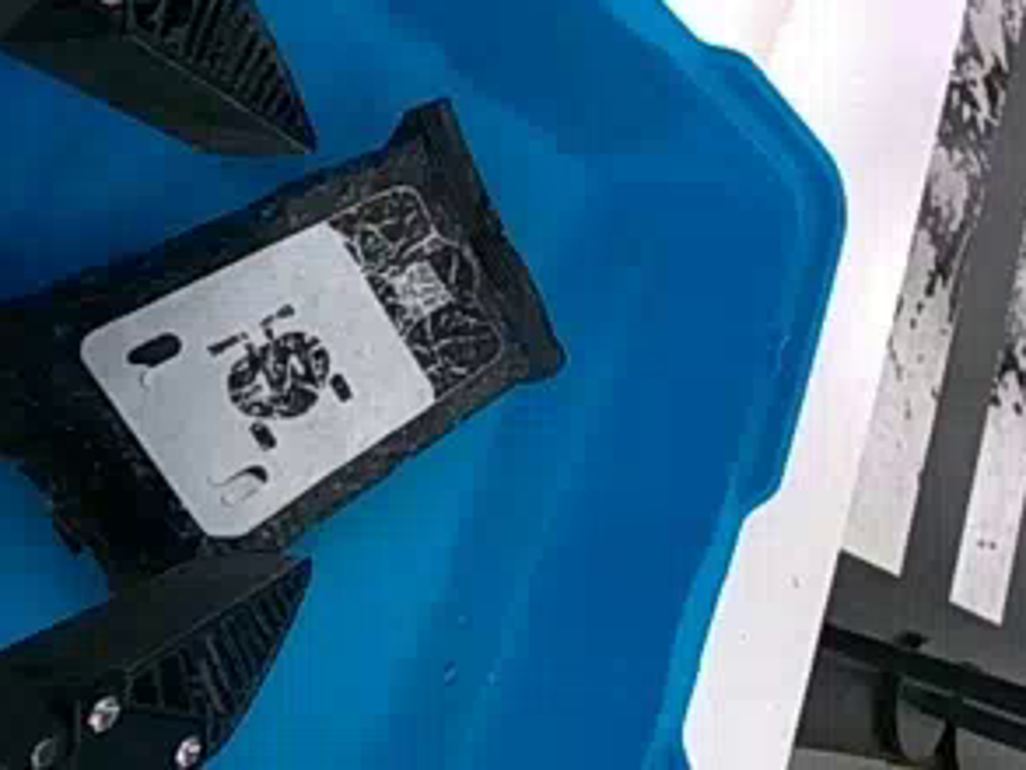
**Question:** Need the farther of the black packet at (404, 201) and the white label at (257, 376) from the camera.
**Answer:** The black packet.

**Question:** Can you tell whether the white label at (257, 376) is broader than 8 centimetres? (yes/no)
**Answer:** No.

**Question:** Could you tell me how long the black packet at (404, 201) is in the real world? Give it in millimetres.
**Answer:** Approx. 132 millimetres.

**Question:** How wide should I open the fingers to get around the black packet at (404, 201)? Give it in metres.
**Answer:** Approx. 0.077 metres.

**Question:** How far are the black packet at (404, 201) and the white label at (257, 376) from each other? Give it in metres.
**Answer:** Approx. 0.062 metres.

